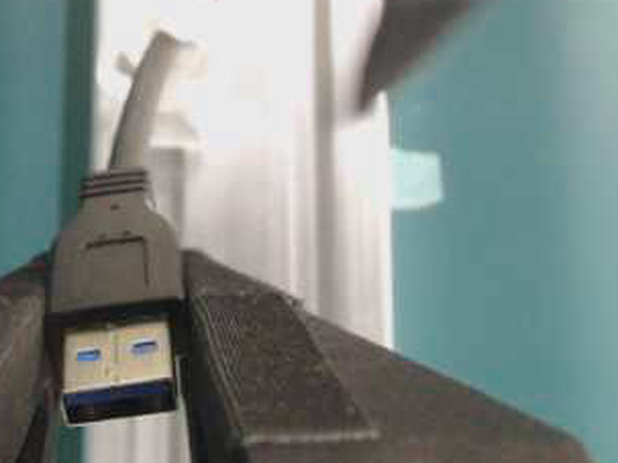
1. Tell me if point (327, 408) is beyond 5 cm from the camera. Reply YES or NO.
YES
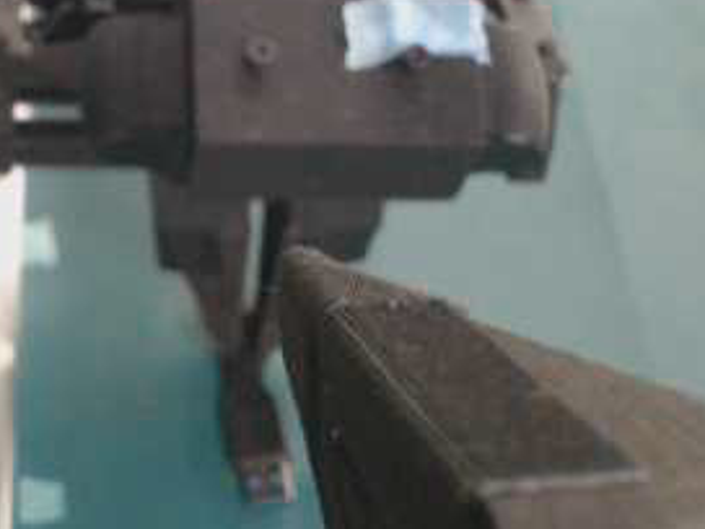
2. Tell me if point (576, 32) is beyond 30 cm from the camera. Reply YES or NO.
YES
